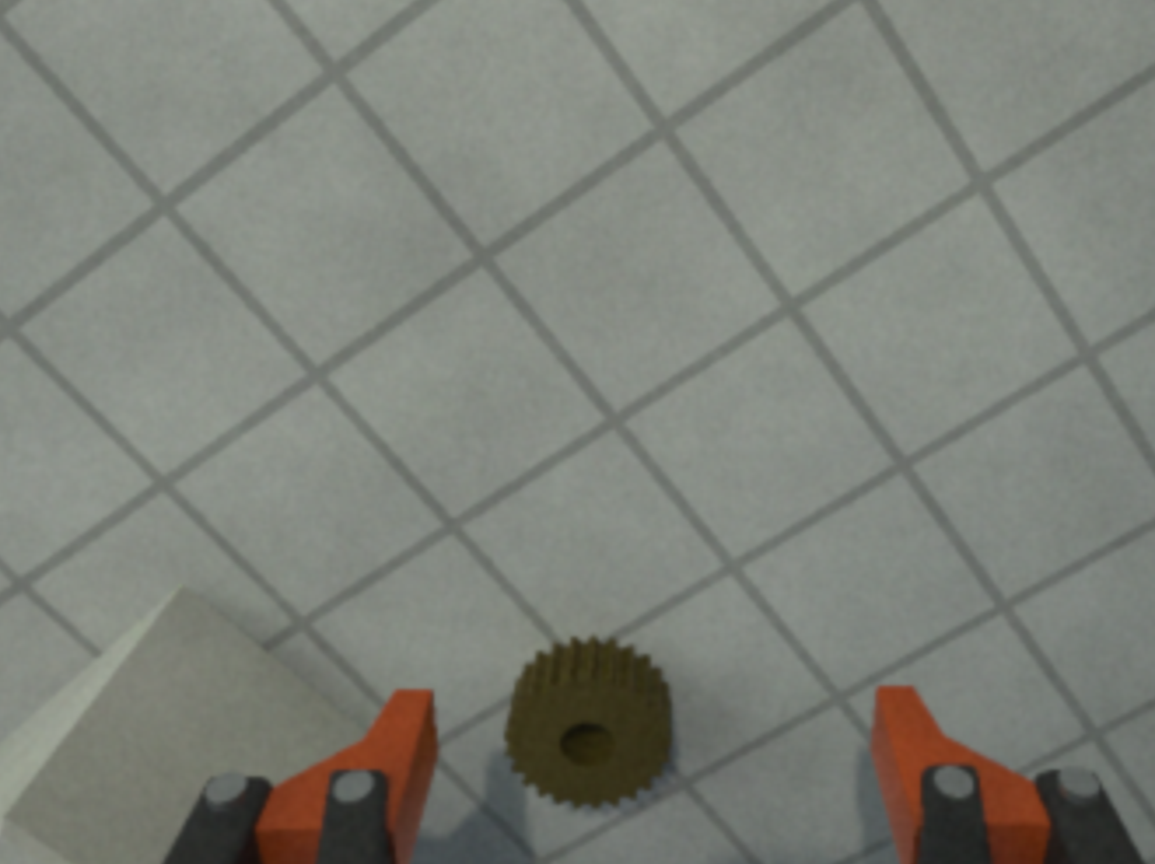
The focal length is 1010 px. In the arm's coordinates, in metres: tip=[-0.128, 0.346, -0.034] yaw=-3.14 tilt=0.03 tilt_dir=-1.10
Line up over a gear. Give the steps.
Gear: at (589, 694)
Spot straight below the gripper: (659, 543)
Error right in the picture: about -0.013 m
Error up in the picture: about -0.024 m
Picture right, in the arm's axes = (cos(yaw), sin(yaw)) = (cos(-3.14), sin(-3.14)) = (-1.000, -0.002)
Picture up, in the arm's axes = (-sin(yaw), cos(yaw)) = (0.002, -1.000)
Move = error right * picture right + error up * picture up = -0.013 * (-1.000, -0.002) + (-0.024) * (0.002, -1.000) = (0.013, 0.024) m
New position = tip + move = (-0.128, 0.346) + (0.013, 0.024) = (-0.115, 0.370) m
Length of the move = sqrt(0.013^2 + 0.024^2) = 0.027 m
Already lined up (within 0.02 m)? 0.027 >= 0.02, so no
